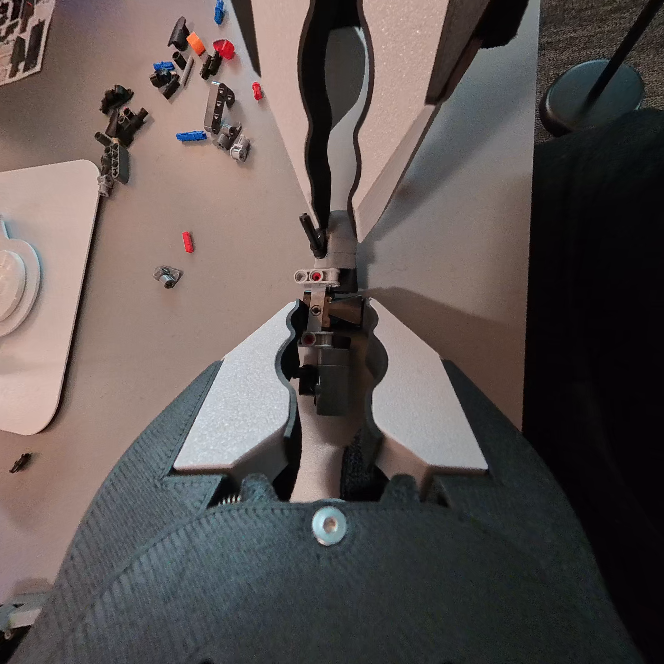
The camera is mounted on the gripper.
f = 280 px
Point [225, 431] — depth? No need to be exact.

7 centimetres

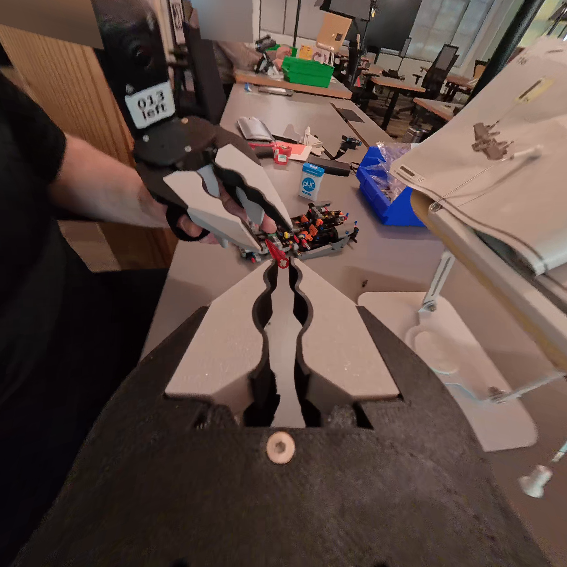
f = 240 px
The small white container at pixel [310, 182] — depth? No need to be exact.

57 centimetres

